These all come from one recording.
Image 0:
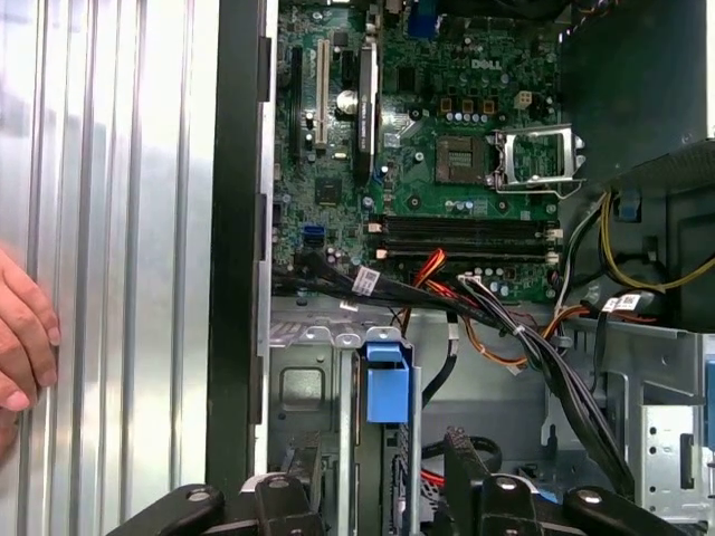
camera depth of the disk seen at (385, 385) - 22.2 centimetres.
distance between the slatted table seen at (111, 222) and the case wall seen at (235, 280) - 22.6 centimetres.
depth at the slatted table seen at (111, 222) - 36.5 centimetres.
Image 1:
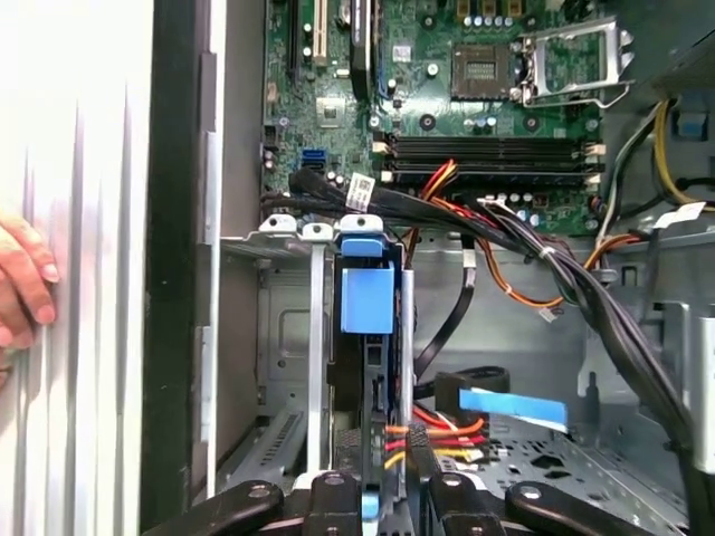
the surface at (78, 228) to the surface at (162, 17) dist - 23.8 centimetres.
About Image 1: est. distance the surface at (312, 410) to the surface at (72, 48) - 35.5 centimetres.
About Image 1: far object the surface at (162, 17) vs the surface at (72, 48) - The surface at (72, 48).
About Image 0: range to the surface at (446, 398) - 38.2 centimetres.
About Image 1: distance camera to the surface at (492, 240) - 26.3 centimetres.
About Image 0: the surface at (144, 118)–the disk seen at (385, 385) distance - 30.6 centimetres.
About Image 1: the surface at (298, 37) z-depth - 32.0 centimetres.
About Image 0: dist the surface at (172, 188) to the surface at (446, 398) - 29.3 centimetres.
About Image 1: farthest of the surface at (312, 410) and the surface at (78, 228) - The surface at (78, 228).
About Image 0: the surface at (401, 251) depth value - 34.9 centimetres.
